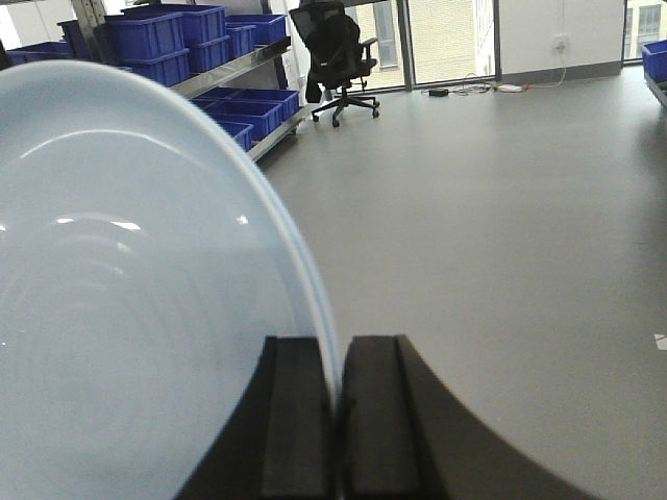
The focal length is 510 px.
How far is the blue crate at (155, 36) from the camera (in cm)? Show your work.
Actual span ≈ 35.2 cm
Opposite edges: (110, 39), (182, 35)
Span in pixels = √((182 - 110)² + (39 - 35)²) = 72 px
Distance = focal length · actual span / span in pixels = 510 · 35.2 / 72 = 249.3 cm
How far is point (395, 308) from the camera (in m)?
1.808
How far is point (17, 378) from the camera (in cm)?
16.9
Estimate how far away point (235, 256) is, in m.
0.154
